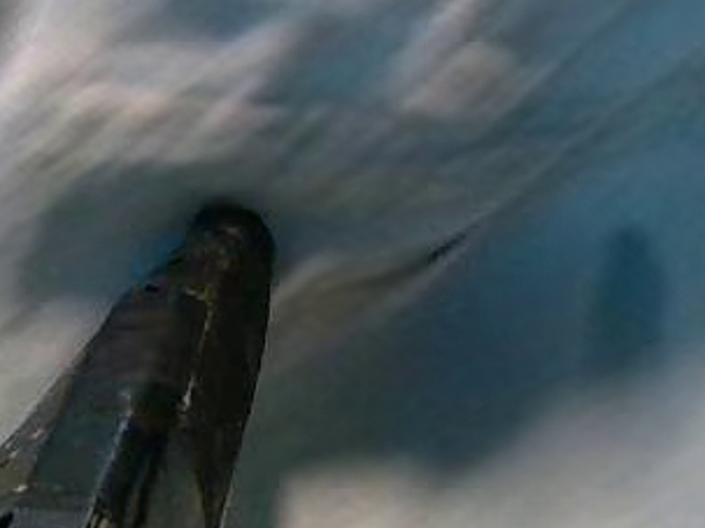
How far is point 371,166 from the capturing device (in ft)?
0.343

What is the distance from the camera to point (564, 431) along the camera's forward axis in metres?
0.136

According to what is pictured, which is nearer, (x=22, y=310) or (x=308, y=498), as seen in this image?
(x=22, y=310)

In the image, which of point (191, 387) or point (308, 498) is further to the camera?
point (308, 498)

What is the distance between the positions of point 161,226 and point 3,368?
2.1 centimetres

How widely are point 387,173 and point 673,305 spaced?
0.051 metres

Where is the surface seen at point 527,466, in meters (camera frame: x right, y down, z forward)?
(0.025, 0.028, 0.136)

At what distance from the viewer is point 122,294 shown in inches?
3.72

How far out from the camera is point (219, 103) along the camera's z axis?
0.308 ft

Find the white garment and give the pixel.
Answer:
(568, 15)

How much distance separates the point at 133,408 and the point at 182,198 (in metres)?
0.028

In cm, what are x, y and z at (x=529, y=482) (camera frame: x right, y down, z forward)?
(2.5, 3.1, 13.6)

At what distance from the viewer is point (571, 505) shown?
0.138m

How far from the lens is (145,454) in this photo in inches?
2.92

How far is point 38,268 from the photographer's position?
0.100 m

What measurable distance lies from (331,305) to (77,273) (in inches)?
1.51

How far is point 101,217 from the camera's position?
98mm
